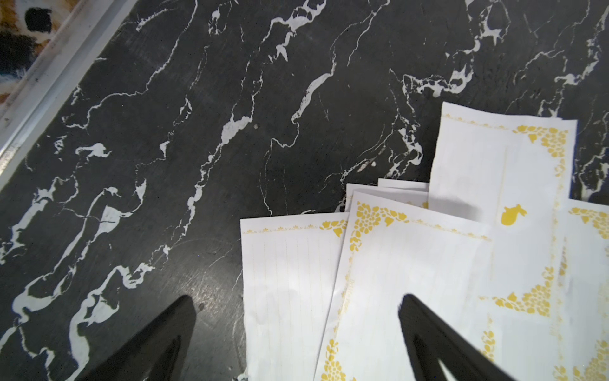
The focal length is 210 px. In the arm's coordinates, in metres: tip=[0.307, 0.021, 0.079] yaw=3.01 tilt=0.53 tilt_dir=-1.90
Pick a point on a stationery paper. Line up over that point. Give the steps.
Stationery paper: pixel (290, 246)
Where the gripper would land: (288, 262)
Gap right in the picture ≈ 0.003 m
Gap up in the picture ≈ 0.010 m
Picture right, in the arm's axes = (cos(yaw), sin(yaw)) = (cos(3.01), sin(3.01)) = (-0.991, 0.131)
Picture up, in the arm's axes = (-sin(yaw), cos(yaw)) = (-0.131, -0.991)
Move = gap right × picture right + gap up × picture up = 0.003 × (-0.991, 0.131) + 0.010 × (-0.131, -0.991) = (-0.004, -0.010) m
Target = tip + move = (0.307, 0.021) + (-0.004, -0.010) = (0.303, 0.011) m
Length of the move = √((-0.004)² + (-0.010)²) = 0.011 m
Already lined up (within 0.02 m)? 0.011 < 0.02, so yes
